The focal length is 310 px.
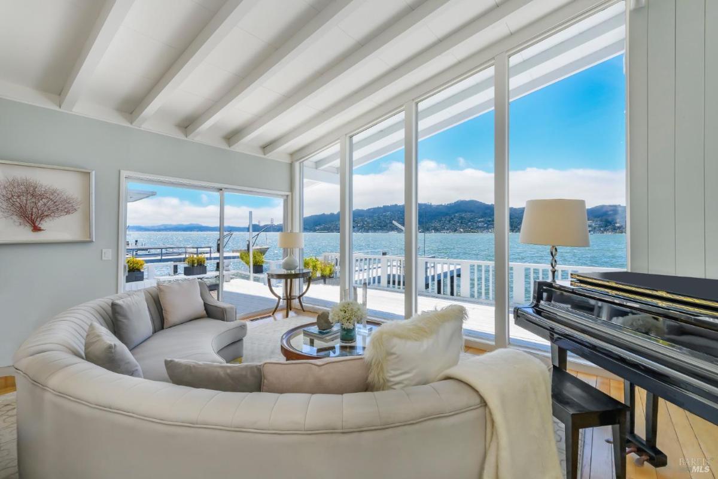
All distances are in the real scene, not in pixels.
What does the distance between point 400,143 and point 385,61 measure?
1.06 m

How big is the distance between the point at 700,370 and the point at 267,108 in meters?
4.20

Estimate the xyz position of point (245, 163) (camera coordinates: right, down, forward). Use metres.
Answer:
(-1.70, -1.13, 4.68)

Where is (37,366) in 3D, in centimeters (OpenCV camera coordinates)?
(-116, 46, 113)

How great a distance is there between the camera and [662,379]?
1.19 metres

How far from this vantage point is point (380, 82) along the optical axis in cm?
360

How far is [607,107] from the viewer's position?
9.17 ft

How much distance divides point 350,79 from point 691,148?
304 centimetres

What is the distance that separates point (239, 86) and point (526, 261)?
3.54 meters

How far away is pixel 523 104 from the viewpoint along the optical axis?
125 inches

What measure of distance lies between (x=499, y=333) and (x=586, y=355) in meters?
1.67

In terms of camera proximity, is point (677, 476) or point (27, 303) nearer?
point (677, 476)

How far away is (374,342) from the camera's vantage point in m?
1.15

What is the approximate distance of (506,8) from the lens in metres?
2.70

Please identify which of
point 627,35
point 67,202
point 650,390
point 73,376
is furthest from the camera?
point 67,202

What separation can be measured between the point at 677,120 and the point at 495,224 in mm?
1520

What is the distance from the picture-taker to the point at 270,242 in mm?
5074

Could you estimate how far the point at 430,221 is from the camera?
384 cm

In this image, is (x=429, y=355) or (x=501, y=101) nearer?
(x=429, y=355)

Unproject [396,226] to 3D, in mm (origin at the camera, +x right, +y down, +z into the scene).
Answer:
(502, -170, 4133)

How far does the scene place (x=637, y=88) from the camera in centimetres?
255

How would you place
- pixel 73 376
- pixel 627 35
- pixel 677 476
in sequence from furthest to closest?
1. pixel 627 35
2. pixel 677 476
3. pixel 73 376

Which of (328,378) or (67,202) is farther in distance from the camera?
(67,202)
